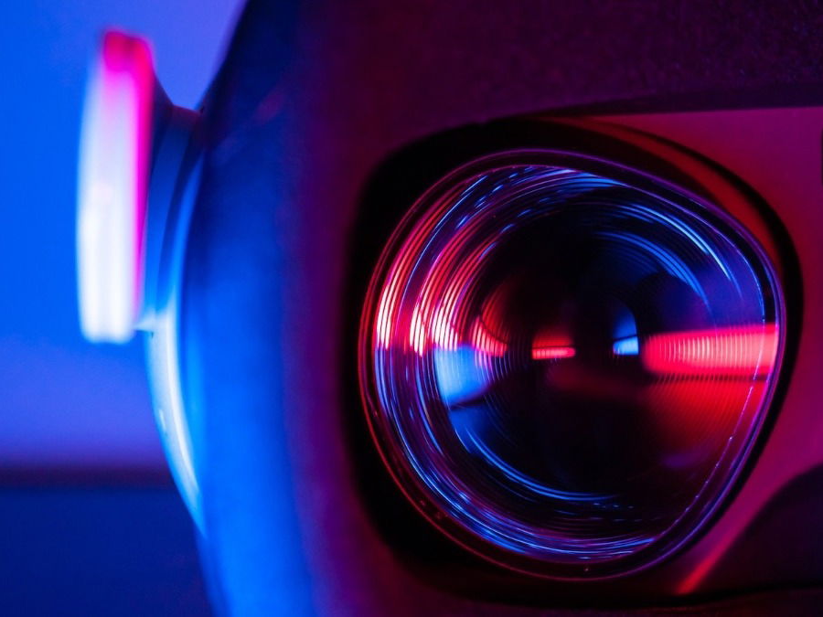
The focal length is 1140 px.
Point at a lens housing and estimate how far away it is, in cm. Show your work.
Position in the image: (570, 360)
Opposite edges: (532, 150), (606, 575)
Apparent size = √((606 − 532)² + (575 − 150)²) = 431 px
True size ≈ 5.0 cm
Depth = focal length × true size ÷ apparent size = 1140 × 5.0 ÷ 431 = 13.2 cm
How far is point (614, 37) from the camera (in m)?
0.117
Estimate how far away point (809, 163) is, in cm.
12.1
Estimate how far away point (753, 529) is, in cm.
12.5
